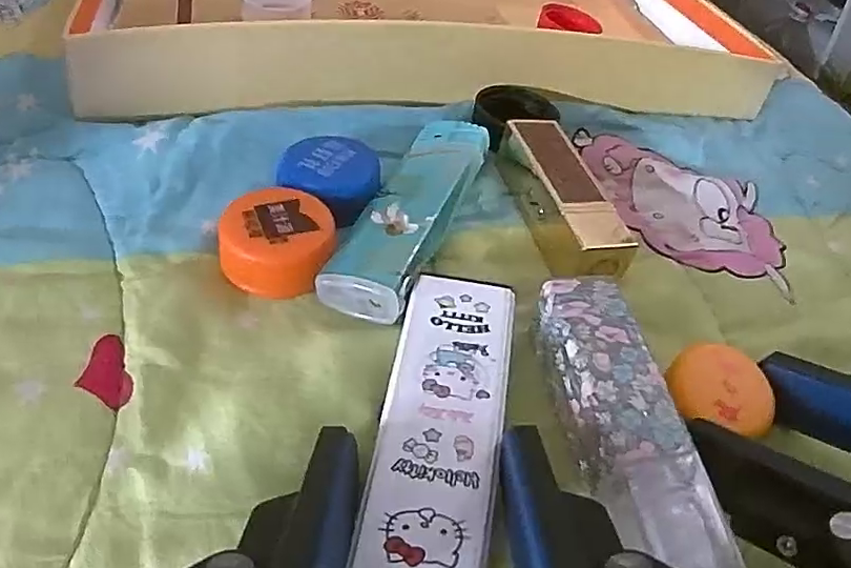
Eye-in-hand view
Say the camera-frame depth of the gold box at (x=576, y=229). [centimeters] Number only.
16.8

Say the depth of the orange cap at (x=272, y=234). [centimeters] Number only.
15.4

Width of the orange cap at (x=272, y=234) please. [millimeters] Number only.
29

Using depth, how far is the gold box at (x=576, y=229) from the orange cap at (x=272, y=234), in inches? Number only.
3.1

